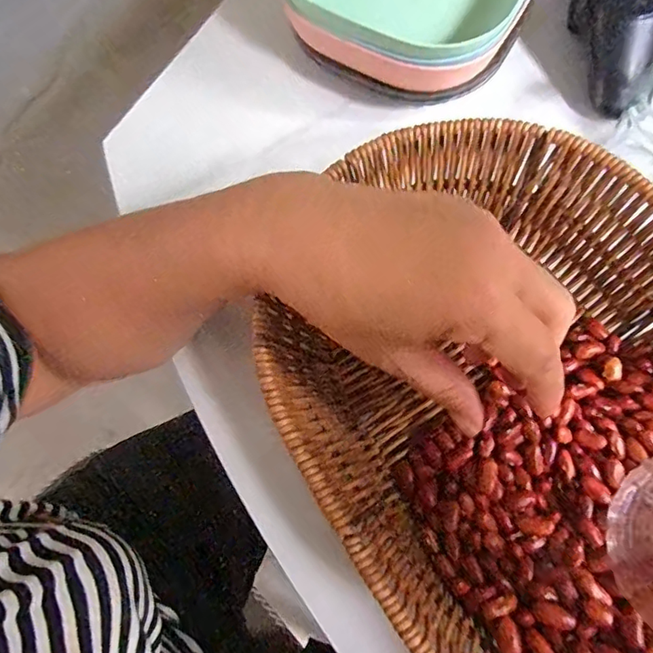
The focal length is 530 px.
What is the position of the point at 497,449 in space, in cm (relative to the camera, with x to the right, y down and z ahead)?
(8.2, 5.8, 24.4)

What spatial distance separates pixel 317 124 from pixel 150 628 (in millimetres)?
312

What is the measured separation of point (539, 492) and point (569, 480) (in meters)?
0.014

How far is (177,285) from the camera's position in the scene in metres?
0.230

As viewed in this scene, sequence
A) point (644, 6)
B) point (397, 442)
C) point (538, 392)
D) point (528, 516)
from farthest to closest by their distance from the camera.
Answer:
point (644, 6)
point (397, 442)
point (528, 516)
point (538, 392)

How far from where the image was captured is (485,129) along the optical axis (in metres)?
0.257

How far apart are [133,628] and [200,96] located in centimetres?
32.0

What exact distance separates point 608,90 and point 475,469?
25.1cm

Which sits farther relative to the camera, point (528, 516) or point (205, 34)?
point (205, 34)

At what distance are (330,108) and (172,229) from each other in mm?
174

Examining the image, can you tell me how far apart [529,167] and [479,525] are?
0.578ft

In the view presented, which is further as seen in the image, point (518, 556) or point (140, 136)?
point (140, 136)

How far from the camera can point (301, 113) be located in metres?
0.347

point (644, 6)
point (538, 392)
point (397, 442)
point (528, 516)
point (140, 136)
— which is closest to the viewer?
point (538, 392)

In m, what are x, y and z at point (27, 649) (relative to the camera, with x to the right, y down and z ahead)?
(-0.124, 0.135, 0.224)

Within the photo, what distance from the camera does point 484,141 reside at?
263 millimetres

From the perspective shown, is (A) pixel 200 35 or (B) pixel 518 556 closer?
(B) pixel 518 556

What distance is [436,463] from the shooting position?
0.252 metres

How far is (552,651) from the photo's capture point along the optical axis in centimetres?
19.9

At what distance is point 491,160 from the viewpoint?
269mm

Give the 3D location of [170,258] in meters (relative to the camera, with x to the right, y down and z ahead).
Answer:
(-0.064, -0.028, 0.225)

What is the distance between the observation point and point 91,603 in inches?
10.08

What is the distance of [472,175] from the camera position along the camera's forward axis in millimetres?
275
